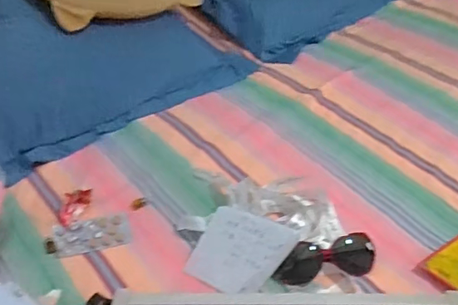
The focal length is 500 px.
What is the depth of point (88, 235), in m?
0.73
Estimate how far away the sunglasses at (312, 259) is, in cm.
69.0
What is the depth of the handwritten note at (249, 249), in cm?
67.5
